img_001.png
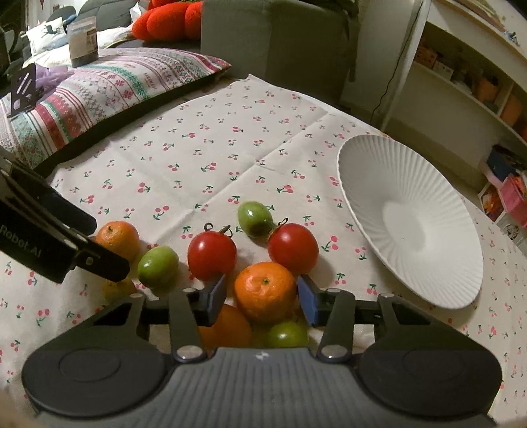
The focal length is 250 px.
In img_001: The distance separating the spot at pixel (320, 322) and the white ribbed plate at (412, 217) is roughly 21.5 cm.
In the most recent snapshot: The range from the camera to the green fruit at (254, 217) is 19.7 cm.
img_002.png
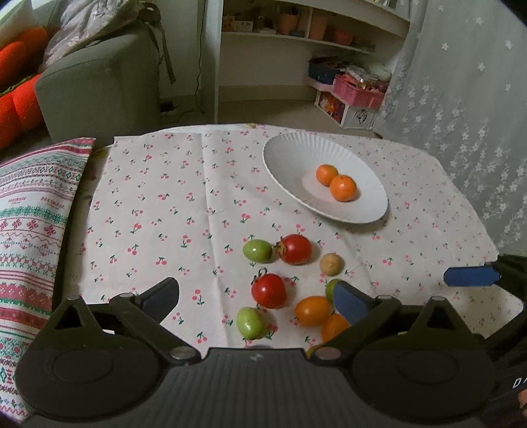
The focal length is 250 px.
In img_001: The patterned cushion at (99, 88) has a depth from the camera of 25.7 cm.
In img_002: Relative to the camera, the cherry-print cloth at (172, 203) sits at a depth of 33.7 cm.
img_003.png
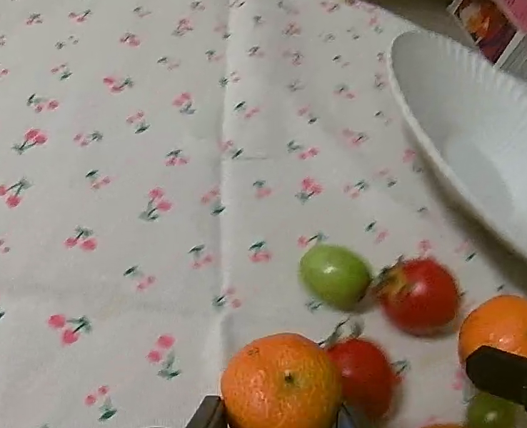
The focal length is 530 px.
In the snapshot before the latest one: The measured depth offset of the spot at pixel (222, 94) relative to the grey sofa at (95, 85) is 92.1 cm.
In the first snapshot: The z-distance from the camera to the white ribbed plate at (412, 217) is 24.4 cm.
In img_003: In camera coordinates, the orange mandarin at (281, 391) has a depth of 13.6 cm.
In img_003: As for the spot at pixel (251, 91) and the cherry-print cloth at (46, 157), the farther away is the spot at pixel (251, 91).
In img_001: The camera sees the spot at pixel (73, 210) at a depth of 15.3 cm.
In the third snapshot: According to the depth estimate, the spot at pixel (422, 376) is 24.3 cm from the camera.
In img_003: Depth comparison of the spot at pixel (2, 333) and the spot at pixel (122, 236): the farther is the spot at pixel (122, 236).
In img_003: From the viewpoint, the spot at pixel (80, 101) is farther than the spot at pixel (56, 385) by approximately 9.2 cm.
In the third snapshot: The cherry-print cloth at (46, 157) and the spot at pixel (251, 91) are 13.1 cm apart.
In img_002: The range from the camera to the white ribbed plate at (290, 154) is 38.9 cm.
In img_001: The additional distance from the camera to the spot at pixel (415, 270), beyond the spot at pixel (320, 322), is 8.7 cm.
